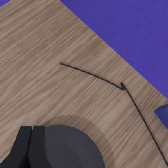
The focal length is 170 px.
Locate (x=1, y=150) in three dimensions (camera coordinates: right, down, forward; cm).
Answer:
(-15.5, 12.6, 30.1)

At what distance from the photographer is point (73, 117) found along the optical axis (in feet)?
1.182

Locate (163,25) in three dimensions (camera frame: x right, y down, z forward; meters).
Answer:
(0.668, -0.500, 1.564)

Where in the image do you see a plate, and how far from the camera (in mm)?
(73,156), 332 mm

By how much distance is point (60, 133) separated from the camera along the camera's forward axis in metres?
0.330

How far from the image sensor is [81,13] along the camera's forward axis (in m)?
1.370

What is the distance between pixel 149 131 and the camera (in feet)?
1.303

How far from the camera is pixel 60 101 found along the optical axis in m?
0.363

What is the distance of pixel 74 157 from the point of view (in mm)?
332

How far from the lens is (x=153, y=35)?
4.906 feet

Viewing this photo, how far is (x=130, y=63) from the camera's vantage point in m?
1.342
